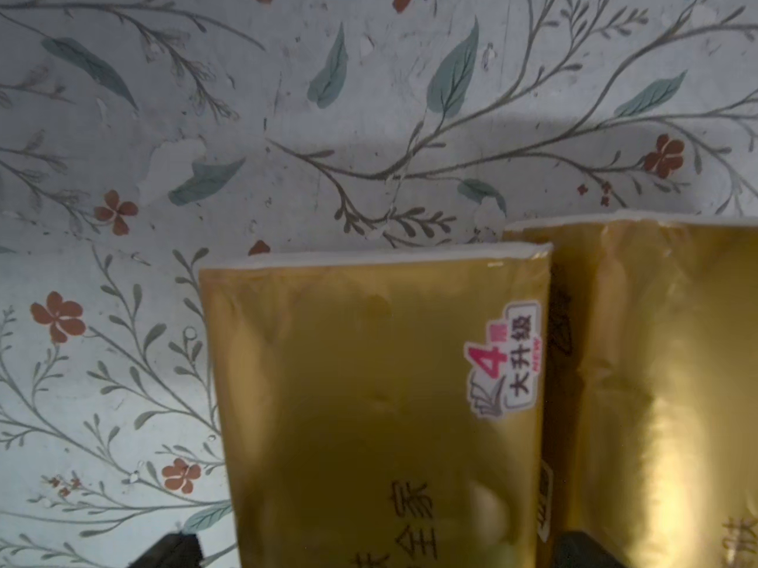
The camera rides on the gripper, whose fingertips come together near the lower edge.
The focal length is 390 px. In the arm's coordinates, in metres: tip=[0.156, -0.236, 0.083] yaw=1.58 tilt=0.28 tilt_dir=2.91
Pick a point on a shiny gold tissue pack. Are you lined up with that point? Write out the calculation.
Shiny gold tissue pack: at (714, 336)
Going straight down, the gripper lands at: (386, 553)
Offset right in the picture ≈ 0.074 m
Offset up in the picture ≈ 0.049 m
Picture right, in the arm's axes = (cos(yaw), sin(yaw)) = (cos(1.58), sin(1.58)) = (-0.009, 1.000)
Picture up, in the arm's axes = (-sin(yaw), cos(yaw)) = (-1.000, -0.009)
Move = offset right × picture right + offset up × picture up = 0.074 × (-0.009, 1.000) + 0.049 × (-1.000, -0.009) = (-0.050, 0.074) m
New position = tip + move = (0.156, -0.236) + (-0.050, 0.074) = (0.106, -0.162) m
Distance to move = √((-0.050)² + 0.074²) = 0.089 m
Lined up (within 0.02 m)? 0.089 ≥ 0.02, so no
